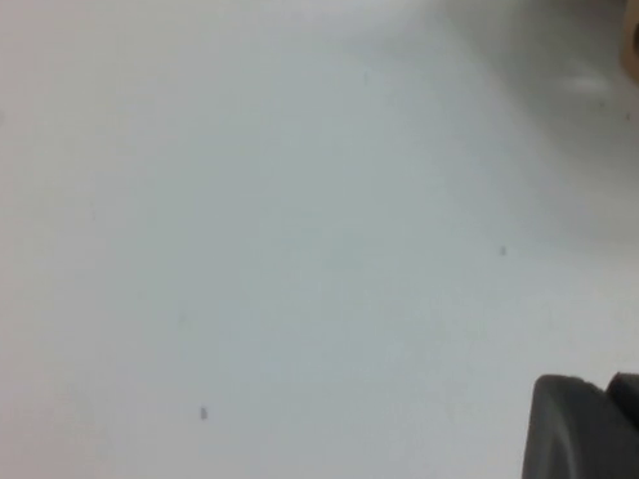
Operator: For this image, determine the depth of the spot at pixel (195, 49). [cm]
Robot: 57.9
Operator: I need to know which is nearer the camera, the spot at pixel (514, 32) or the spot at pixel (302, 204).
Robot: spot at pixel (302, 204)
Operator: Estimate how far from the lens the spot at pixel (197, 224) is. [cm]
Robot: 39.0
